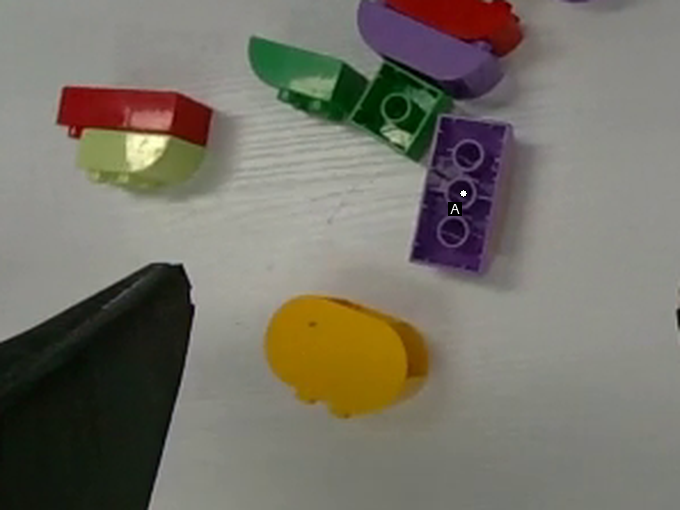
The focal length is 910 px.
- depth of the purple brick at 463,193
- 381 mm
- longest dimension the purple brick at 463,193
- 63 mm
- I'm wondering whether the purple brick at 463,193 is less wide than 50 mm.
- yes
